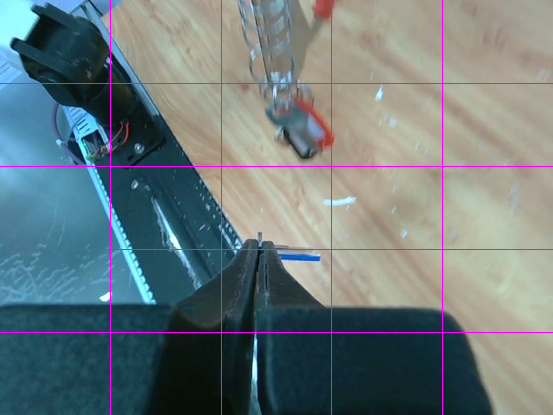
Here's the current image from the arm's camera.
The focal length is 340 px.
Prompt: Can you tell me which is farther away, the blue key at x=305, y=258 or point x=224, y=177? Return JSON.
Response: {"estimate": "point x=224, y=177"}

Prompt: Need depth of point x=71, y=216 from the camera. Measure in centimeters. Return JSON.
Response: {"estimate_cm": 45.4}

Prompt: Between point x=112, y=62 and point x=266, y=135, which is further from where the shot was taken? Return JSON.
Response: {"estimate": "point x=112, y=62"}

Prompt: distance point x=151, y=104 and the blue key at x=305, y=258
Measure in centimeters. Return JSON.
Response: {"estimate_cm": 32.3}

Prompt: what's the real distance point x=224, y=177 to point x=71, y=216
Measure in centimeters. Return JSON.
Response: {"estimate_cm": 22.6}

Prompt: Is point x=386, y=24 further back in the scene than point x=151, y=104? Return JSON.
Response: {"estimate": false}

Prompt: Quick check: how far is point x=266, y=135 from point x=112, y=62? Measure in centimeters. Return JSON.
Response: {"estimate_cm": 30.2}

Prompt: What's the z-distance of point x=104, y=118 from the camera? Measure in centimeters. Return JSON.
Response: {"estimate_cm": 45.4}

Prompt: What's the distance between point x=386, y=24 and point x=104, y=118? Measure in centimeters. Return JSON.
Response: {"estimate_cm": 38.7}

